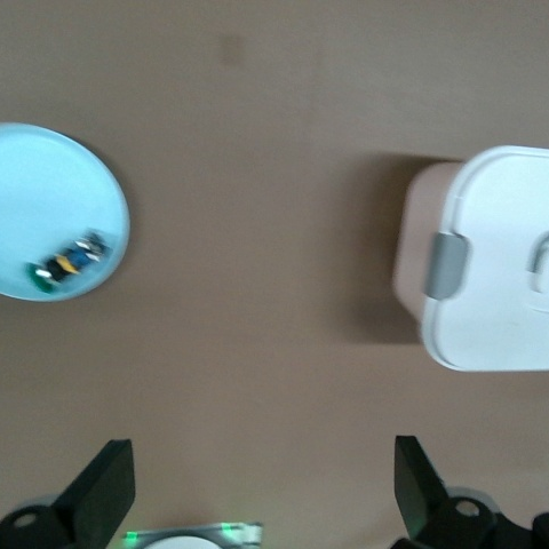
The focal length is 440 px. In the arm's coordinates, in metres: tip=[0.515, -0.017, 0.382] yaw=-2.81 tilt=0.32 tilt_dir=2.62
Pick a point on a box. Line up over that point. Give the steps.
Box: at (543, 261)
Where the gripper would land: (214, 229)
Offset right in the picture ≈ 0.322 m
Offset up in the picture ≈ -0.021 m
Picture right, in the arm's axes = (cos(yaw), sin(yaw)) = (cos(-2.81), sin(-2.81)) = (-0.946, -0.326)
Picture up, in the arm's axes = (-sin(yaw), cos(yaw)) = (0.326, -0.946)
Move = offset right × picture right + offset up × picture up = 0.322 × (-0.946, -0.326) + (-0.021) × (0.326, -0.946) = (-0.311, -0.085) m
Target = tip + move = (0.515, -0.017) + (-0.311, -0.085) = (0.204, -0.102) m
Distance to move = √((-0.311)² + (-0.085)²) = 0.322 m
Lined up before the move (within 0.02 m)? 0.322 ≥ 0.02, so no
